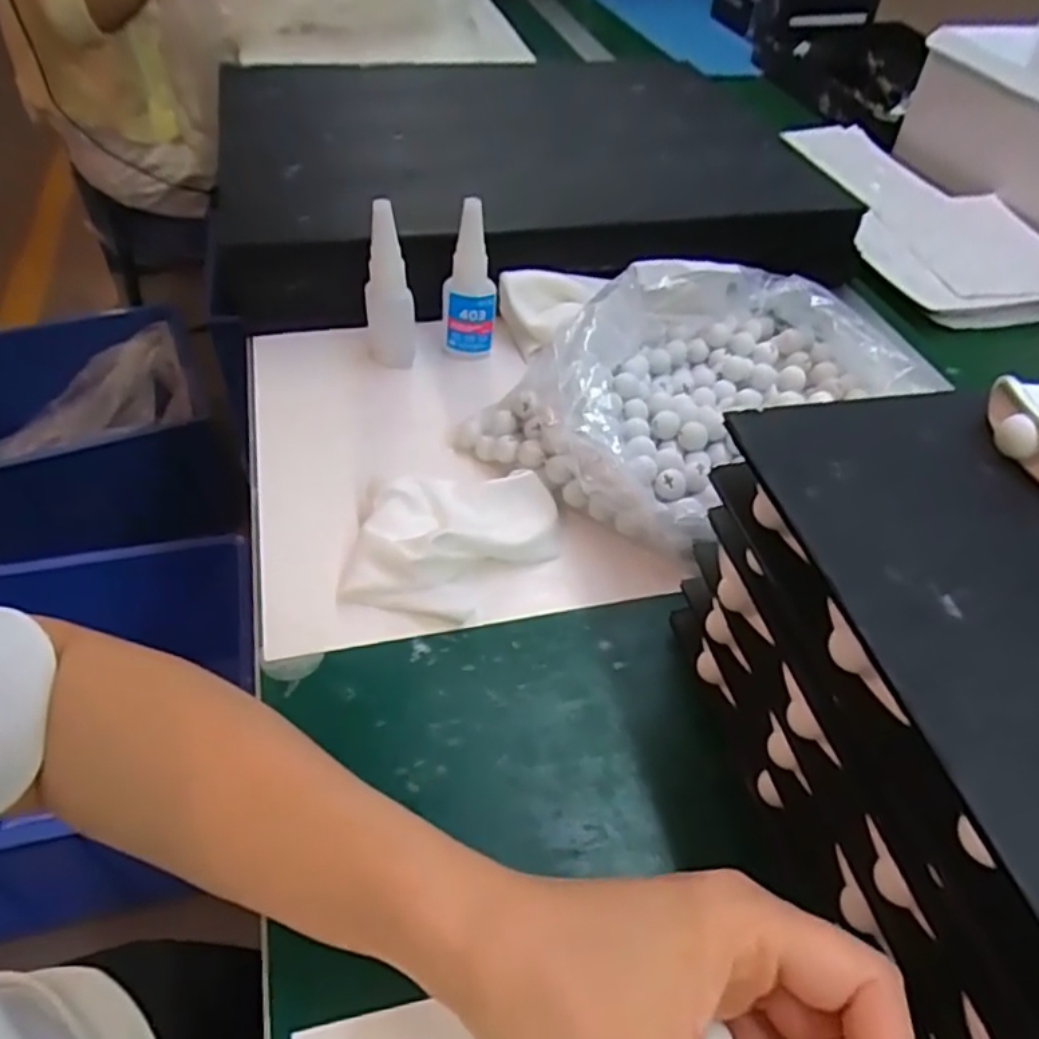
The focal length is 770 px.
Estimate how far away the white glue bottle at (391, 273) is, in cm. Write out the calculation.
Opposite edges: (382, 198), (394, 367)
True size ≈ 10.5 cm
Size in the image = sqrt((394 - 382)^2 + (367 - 198)^2) = 169 px
Depth = focal length * true size / size in the image = 770 * 10.5 / 169 = 47.8 cm
